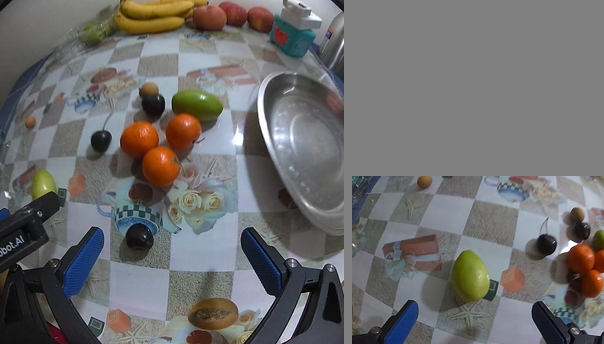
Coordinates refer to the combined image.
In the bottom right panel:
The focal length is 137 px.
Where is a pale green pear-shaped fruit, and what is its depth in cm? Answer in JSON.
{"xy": [471, 275], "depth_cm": 13.0}
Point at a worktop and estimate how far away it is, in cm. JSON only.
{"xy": [489, 215], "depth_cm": 18.2}
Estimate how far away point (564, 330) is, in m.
0.06
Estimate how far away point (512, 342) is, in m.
0.14
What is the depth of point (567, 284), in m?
0.15
